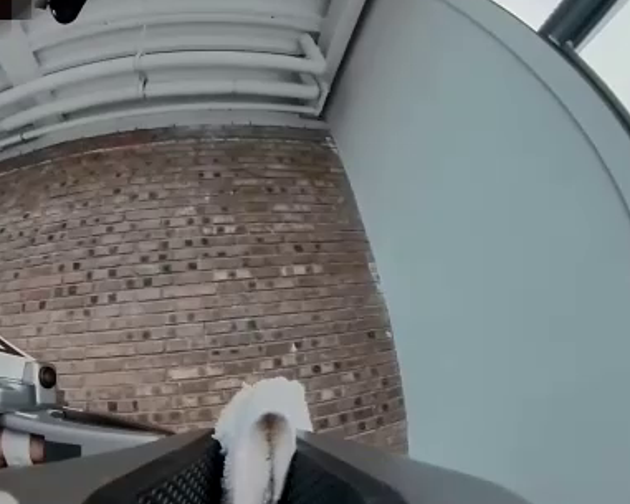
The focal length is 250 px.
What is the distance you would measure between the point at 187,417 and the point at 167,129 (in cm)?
161.5

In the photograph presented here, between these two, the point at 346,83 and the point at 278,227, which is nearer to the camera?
the point at 278,227

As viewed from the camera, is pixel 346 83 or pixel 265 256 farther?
pixel 346 83

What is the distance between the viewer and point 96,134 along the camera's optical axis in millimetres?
1181

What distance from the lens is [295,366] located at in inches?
39.48

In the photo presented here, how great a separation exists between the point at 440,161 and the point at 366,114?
606mm

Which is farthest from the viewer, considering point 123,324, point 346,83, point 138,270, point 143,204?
point 346,83

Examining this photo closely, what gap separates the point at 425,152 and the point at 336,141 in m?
0.791

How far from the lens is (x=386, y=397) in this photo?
1088 mm

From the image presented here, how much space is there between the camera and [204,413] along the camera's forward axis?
2.553ft

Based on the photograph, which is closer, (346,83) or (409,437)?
(409,437)

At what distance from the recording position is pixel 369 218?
1.448 m

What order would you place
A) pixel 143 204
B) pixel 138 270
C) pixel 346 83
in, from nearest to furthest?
pixel 138 270
pixel 143 204
pixel 346 83

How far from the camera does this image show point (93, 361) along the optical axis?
694 mm

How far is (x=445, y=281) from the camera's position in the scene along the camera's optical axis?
0.983 metres

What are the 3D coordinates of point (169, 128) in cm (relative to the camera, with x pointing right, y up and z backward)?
(-85.3, 82.1, -136.5)

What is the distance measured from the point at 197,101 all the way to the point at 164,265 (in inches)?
39.81

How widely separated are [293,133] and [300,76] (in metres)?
0.367

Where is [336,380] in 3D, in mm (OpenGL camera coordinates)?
(116, -568, -1039)

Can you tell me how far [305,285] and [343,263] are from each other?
250 millimetres

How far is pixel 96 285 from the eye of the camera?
32.84 inches

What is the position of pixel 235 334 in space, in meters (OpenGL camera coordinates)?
(-0.328, -0.344, -0.971)

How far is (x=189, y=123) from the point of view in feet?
4.690
